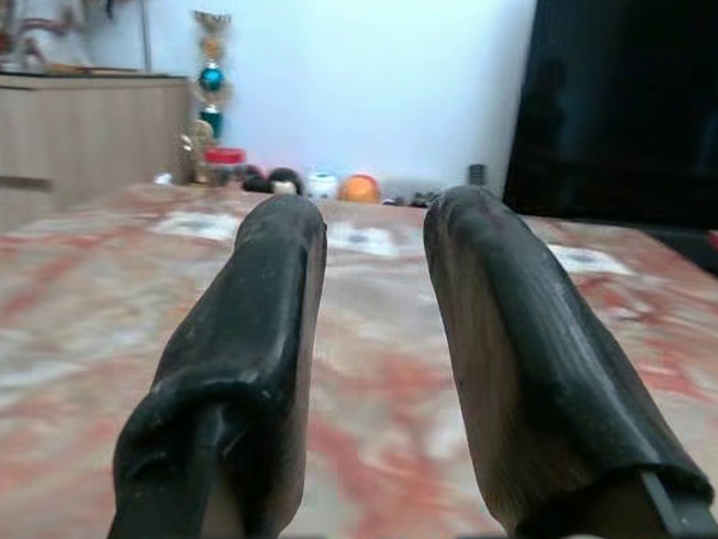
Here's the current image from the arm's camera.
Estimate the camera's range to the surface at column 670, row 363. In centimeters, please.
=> around 42.2 centimeters
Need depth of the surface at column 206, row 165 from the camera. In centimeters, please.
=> around 124.7 centimeters
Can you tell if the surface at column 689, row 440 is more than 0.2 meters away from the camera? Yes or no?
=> yes
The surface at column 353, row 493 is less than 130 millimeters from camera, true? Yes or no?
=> no
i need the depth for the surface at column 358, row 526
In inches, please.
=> around 9.7 inches
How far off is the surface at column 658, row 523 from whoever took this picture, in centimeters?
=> around 5.9 centimeters
